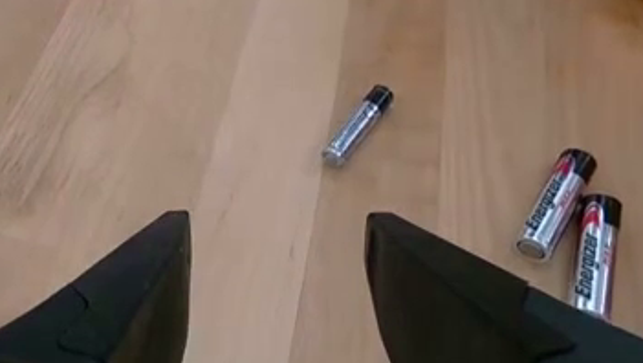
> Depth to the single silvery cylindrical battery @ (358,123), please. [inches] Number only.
10.1
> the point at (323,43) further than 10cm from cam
yes
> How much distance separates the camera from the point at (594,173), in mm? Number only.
263
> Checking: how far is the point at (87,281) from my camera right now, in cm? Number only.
7.3
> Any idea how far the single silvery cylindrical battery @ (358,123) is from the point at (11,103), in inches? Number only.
6.1
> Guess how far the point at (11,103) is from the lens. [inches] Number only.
9.9
